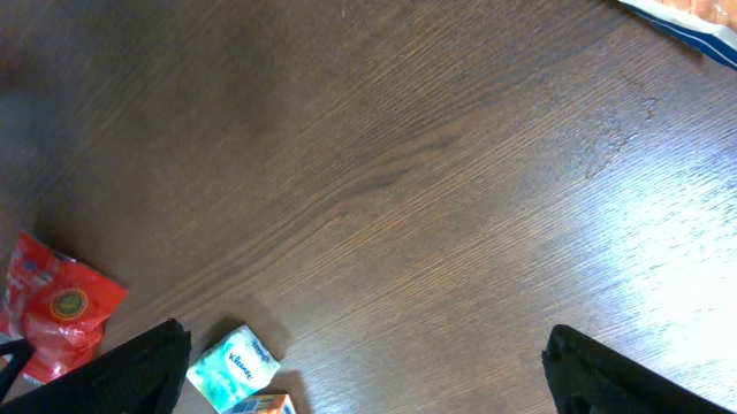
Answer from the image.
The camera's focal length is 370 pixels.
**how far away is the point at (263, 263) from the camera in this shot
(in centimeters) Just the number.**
32.1

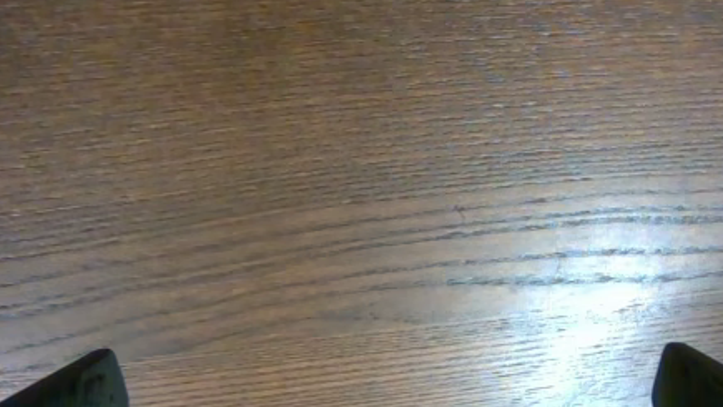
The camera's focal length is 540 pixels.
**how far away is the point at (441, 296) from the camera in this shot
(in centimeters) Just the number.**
17.0

